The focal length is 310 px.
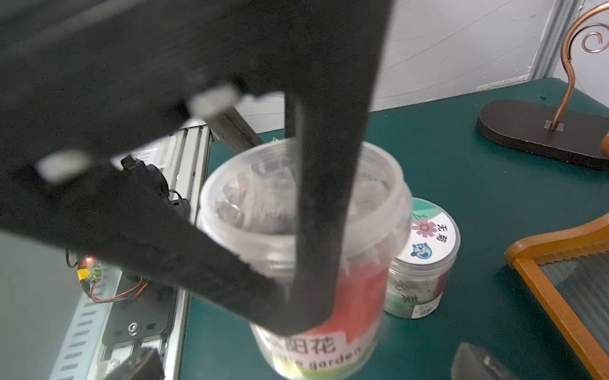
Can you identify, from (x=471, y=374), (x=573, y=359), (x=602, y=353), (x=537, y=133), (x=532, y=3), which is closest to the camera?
(x=471, y=374)

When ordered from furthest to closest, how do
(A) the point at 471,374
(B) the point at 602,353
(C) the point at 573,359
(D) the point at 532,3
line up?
(D) the point at 532,3
(C) the point at 573,359
(B) the point at 602,353
(A) the point at 471,374

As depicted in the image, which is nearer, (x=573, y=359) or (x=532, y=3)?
(x=573, y=359)

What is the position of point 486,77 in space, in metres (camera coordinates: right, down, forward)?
(0.393, -0.227, 0.671)

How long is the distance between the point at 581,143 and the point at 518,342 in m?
0.364

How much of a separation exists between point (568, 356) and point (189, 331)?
0.382 metres

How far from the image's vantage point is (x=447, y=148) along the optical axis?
544 mm

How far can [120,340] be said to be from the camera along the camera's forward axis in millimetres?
333

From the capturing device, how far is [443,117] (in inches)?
24.32

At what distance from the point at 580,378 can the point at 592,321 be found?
6.2 cm

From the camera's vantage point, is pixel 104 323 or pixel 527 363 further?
pixel 104 323

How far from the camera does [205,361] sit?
31.7 centimetres

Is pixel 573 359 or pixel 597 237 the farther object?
pixel 597 237

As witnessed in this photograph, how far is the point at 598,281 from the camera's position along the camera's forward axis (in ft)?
1.124

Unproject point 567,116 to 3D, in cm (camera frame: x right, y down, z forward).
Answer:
(47.0, -12.2, 55.5)

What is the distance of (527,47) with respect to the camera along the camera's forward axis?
64.8 cm

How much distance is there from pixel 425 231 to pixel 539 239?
0.152 m

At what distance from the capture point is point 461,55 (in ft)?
2.064

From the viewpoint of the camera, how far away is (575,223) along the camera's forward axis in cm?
40.8

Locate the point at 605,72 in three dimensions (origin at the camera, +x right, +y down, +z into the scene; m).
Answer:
(0.597, -0.218, 0.617)

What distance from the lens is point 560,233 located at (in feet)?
1.149

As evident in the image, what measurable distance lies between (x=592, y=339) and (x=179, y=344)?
389 mm

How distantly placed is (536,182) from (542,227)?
0.091 m
